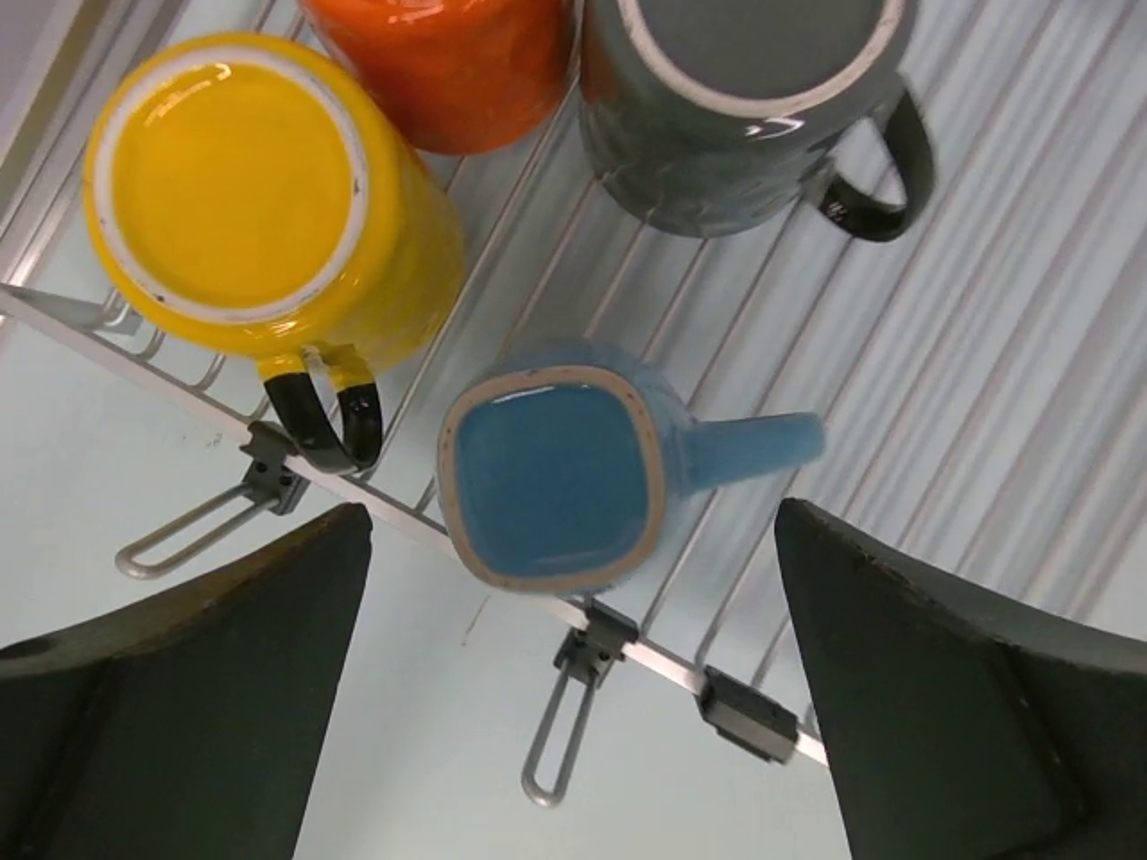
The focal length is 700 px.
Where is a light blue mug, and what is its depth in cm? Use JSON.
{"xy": [570, 452], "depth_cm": 15.6}
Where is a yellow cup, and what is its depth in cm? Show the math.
Position in the image: (269, 223)
Endpoints: (190, 340), (382, 117)
Size in pixels = √((382 - 190)² + (340 - 117)²) = 294 px
Real size ≈ 7.6 cm
Depth = focal length × real size / size in pixels = 700 × 7.6 / 294 = 18.1 cm
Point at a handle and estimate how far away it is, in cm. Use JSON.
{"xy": [873, 219], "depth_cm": 23.3}
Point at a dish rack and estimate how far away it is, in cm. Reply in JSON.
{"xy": [965, 353], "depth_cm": 29.2}
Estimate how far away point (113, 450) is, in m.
0.307
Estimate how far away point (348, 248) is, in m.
0.175
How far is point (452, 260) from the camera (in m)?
0.243
